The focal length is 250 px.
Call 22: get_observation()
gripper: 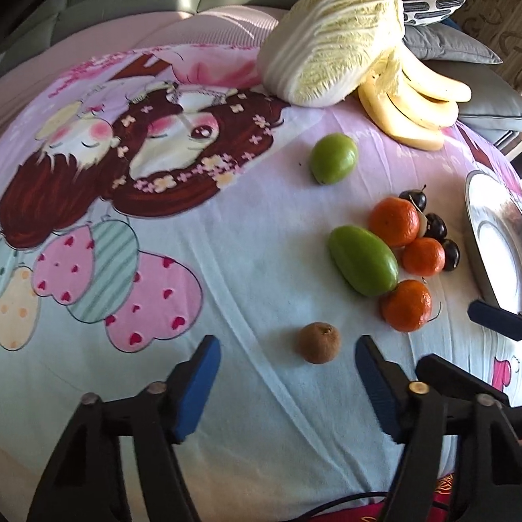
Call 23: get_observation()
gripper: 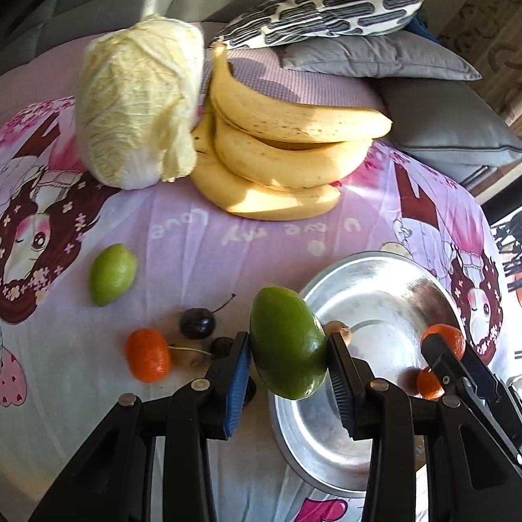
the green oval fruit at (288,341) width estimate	3.5 centimeters.
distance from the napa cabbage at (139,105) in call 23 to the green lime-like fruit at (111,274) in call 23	12.4 centimeters.
